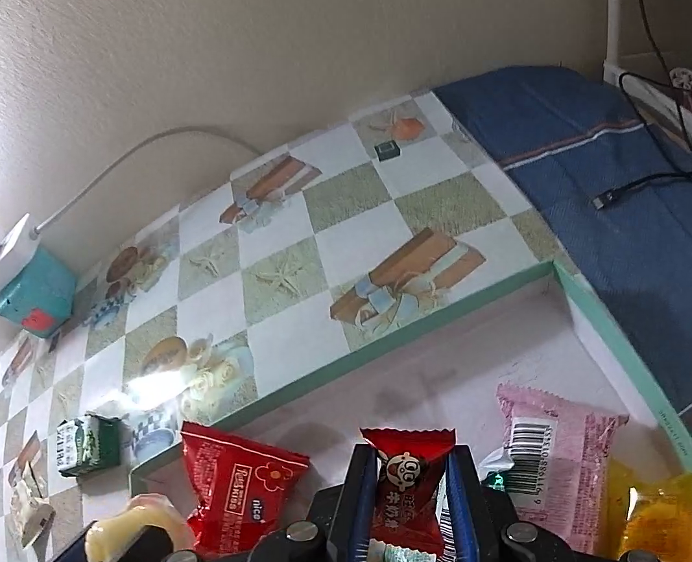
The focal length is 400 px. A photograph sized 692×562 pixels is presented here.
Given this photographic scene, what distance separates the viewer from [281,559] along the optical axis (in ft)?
0.21

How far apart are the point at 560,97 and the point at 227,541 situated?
1.499 feet

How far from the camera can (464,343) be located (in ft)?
0.70

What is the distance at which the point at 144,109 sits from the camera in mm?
343

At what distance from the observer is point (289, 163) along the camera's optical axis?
1.237 feet

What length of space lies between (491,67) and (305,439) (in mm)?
433

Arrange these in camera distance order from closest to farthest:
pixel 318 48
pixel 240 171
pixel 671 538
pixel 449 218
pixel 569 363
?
pixel 671 538
pixel 569 363
pixel 449 218
pixel 318 48
pixel 240 171

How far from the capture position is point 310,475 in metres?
0.20

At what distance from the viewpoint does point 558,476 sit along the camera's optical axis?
0.416ft

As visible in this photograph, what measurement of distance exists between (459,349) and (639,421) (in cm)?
10.9

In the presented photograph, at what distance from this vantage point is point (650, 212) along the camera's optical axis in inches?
8.95

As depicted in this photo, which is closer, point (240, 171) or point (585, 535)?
point (585, 535)

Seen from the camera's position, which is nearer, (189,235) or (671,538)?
(671,538)

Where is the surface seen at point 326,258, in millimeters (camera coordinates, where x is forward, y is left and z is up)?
(290, 14, 16)

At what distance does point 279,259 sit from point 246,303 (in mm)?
42

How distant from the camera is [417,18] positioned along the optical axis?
13.65 inches

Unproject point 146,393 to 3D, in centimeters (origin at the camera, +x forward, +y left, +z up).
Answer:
(28.0, 16.2, -8.1)

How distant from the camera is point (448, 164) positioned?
0.31 metres

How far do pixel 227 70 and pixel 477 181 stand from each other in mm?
262

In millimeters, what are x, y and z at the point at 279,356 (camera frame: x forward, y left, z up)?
(254, 44, -48)

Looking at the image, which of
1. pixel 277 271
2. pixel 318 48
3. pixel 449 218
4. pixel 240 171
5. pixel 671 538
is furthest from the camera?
pixel 240 171

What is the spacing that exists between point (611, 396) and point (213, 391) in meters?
0.25

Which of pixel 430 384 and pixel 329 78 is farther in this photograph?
pixel 329 78
